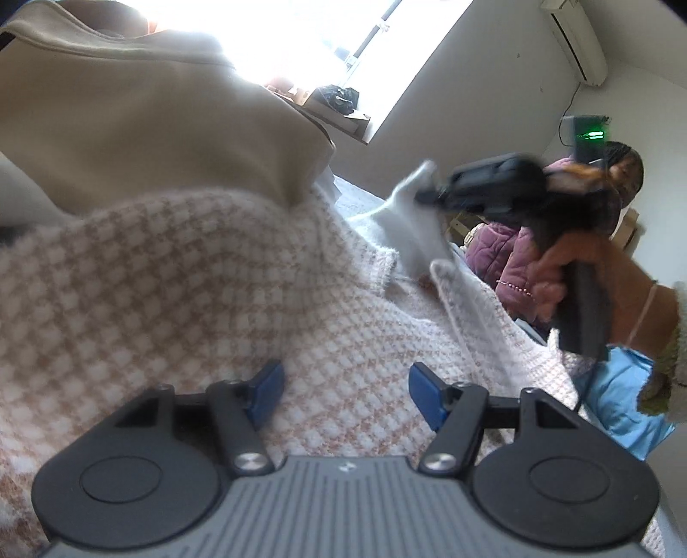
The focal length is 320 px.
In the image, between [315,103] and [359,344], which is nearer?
[359,344]

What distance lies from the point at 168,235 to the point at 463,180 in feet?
0.718

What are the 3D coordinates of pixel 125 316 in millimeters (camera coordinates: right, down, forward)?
(-99, 9, 119)

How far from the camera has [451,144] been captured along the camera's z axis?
1628mm

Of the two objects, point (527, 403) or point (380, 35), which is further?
point (380, 35)

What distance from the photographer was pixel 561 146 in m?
1.719

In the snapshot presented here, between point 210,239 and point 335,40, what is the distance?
214.3 centimetres

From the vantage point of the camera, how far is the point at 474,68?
1.392 metres

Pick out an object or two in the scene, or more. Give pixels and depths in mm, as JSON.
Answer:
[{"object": "checked sweater", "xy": [180, 301], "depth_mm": 142}]

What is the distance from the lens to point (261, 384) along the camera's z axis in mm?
107

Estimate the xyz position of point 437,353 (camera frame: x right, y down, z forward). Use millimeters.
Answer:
(67, 43, 235)

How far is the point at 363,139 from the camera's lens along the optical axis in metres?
1.533

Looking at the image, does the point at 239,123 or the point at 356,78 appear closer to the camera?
the point at 239,123

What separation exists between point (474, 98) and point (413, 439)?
193.6cm

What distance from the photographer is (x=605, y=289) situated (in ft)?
0.649

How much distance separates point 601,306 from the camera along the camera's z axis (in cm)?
19.9

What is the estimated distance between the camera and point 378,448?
13.8cm

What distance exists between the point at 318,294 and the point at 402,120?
5.200ft
